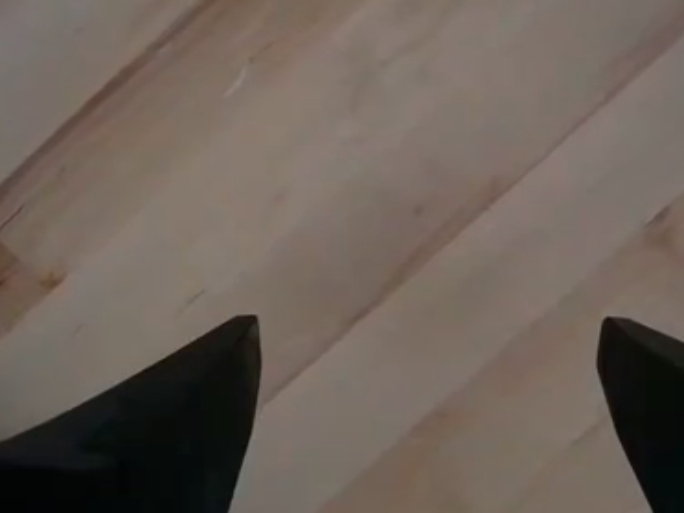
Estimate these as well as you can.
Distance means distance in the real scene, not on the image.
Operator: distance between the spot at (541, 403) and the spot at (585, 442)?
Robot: 2.4cm
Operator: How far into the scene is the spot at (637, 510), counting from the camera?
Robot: 23.2cm
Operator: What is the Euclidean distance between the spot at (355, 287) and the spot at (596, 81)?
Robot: 12.4cm
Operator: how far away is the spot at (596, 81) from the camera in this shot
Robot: 22.4cm
